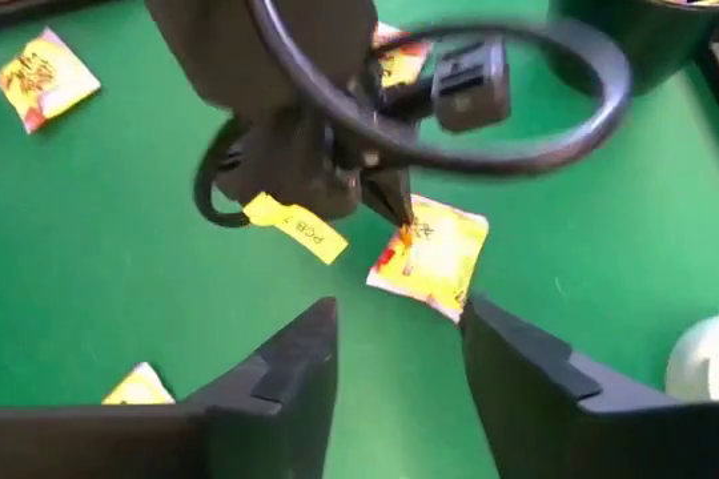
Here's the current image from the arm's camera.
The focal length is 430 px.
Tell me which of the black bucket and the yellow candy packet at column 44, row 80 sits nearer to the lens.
black bucket
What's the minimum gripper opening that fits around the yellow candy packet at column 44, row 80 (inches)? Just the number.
2.9
